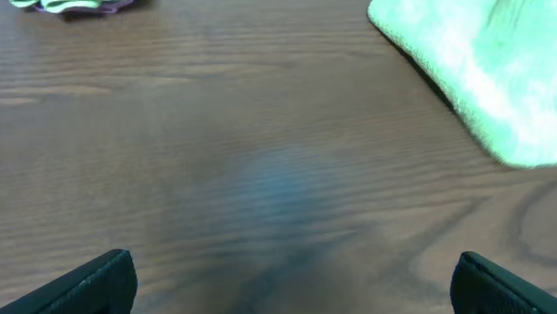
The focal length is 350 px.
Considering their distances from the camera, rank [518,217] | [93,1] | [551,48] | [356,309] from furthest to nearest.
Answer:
1. [93,1]
2. [551,48]
3. [518,217]
4. [356,309]

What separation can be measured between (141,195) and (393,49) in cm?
29.5

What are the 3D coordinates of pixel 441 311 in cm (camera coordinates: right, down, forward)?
(10.7, 10.1, 22.6)

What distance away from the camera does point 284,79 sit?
0.34m

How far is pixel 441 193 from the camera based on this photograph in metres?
0.28

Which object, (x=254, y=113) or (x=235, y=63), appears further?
(x=235, y=63)

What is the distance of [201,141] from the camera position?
29.0cm

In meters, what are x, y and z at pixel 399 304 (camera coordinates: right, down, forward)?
(0.079, 0.097, 0.227)

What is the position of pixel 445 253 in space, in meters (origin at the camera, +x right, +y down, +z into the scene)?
(0.121, 0.070, 0.248)

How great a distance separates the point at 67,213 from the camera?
249 millimetres

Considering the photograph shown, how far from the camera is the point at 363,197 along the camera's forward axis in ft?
0.89

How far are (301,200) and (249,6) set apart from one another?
25.6 centimetres

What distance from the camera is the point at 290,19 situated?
0.40 meters

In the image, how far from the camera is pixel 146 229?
9.67 inches

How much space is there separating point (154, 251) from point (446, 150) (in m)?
0.25

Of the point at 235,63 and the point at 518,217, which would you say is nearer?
the point at 518,217

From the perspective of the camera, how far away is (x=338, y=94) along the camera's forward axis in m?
0.33

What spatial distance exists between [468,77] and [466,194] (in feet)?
0.39

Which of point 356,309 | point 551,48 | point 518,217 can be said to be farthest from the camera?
point 551,48

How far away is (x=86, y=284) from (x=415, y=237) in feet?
0.75

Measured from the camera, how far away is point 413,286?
9.20 inches

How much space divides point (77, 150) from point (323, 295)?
0.22 m
